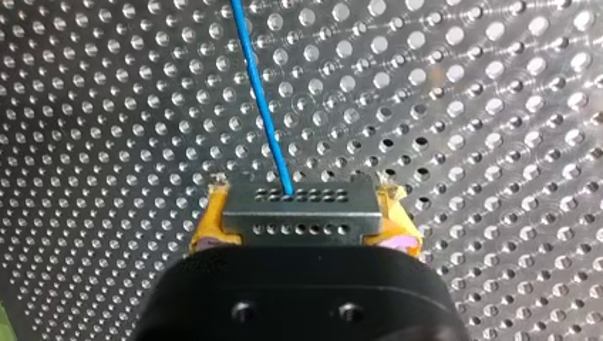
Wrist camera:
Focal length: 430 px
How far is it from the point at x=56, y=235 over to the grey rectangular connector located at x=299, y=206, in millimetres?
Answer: The distance is about 359 mm.
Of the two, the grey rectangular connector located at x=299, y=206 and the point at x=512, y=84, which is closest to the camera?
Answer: The closer one is the grey rectangular connector located at x=299, y=206.
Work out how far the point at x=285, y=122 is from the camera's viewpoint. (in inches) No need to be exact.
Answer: Approximately 11 in.
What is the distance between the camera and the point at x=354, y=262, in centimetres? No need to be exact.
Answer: The depth is 8 cm.
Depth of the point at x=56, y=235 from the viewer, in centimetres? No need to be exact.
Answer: Around 39 cm.
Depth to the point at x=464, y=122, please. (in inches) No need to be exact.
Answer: The point at x=464, y=122 sits about 10 in away.
